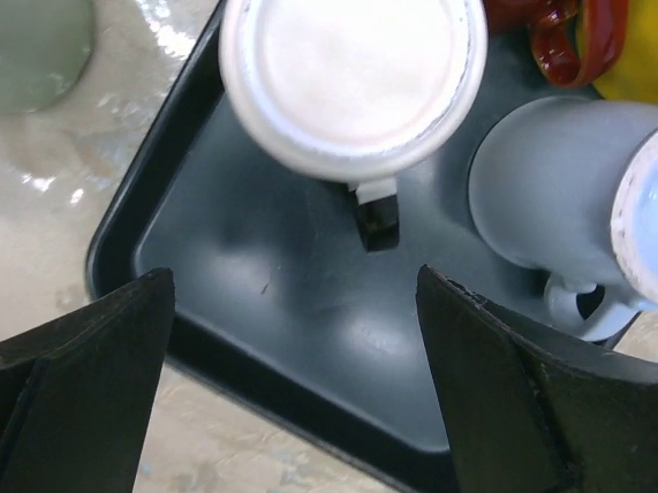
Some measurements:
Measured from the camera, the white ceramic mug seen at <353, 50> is 14 centimetres away.
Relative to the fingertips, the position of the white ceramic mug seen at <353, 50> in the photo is higher.
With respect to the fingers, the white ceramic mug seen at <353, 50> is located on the right.
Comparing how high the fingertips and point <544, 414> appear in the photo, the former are higher.
